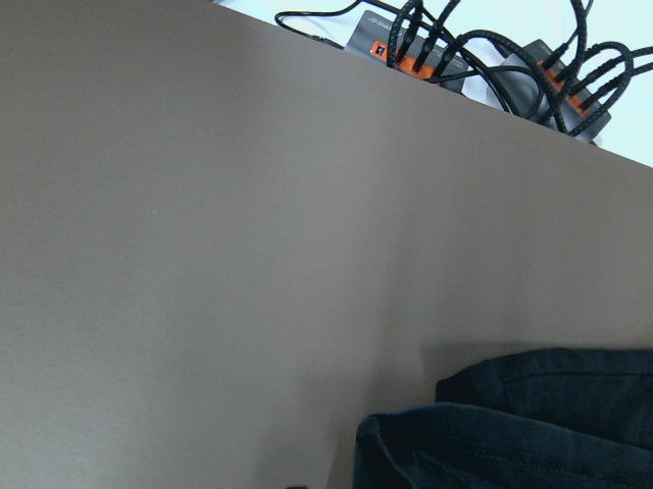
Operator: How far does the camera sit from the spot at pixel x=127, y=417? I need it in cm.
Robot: Roughly 21.8 cm.
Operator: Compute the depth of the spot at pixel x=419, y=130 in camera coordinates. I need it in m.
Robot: Roughly 0.294 m.
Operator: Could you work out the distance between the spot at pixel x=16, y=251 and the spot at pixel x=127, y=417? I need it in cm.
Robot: Roughly 9.6 cm.
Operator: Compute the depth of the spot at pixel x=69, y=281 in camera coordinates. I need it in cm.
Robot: Roughly 22.8 cm.
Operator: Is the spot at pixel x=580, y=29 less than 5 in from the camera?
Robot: No.
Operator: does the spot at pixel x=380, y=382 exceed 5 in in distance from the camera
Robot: Yes.
